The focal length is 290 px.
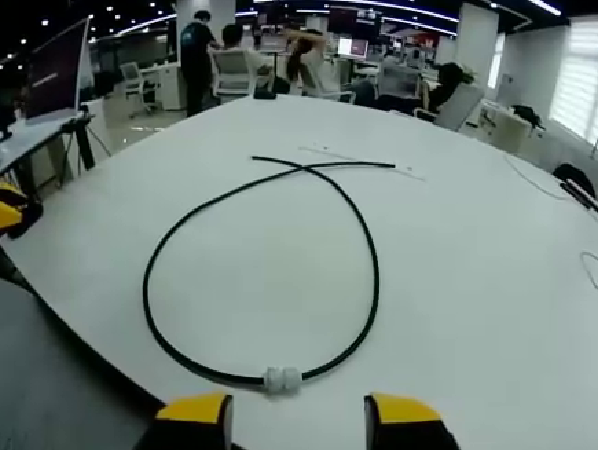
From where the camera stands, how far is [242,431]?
0.185m

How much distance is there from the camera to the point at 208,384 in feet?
0.711

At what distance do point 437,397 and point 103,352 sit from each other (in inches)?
13.12

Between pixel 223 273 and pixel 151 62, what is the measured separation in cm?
568.7

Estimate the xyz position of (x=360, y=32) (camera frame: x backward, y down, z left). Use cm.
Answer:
(-267.4, -218.0, -66.3)

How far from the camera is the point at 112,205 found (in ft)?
1.464

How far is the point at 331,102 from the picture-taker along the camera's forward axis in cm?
112.6

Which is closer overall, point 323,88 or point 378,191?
point 378,191

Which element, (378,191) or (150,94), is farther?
(150,94)

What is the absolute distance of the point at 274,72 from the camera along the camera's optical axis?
2.771 m

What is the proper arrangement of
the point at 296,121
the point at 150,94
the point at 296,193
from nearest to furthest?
the point at 296,193 < the point at 296,121 < the point at 150,94

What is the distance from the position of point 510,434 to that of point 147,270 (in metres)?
0.445

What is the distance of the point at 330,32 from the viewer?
9.055 feet

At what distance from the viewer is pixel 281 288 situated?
12.37 inches

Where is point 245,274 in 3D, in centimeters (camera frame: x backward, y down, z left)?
(-32.9, 5.6, 6.2)

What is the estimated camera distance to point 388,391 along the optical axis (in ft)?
0.715

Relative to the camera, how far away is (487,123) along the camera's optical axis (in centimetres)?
262.6

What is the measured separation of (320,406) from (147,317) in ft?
0.646

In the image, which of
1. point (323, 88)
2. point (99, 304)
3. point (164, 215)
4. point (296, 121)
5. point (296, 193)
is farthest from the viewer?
point (323, 88)

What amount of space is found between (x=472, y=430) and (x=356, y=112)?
102.8 centimetres

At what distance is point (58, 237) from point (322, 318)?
45.4 centimetres

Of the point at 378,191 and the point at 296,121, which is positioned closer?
the point at 378,191

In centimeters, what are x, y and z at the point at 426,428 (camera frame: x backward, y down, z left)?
(-6.8, 6.3, -4.1)
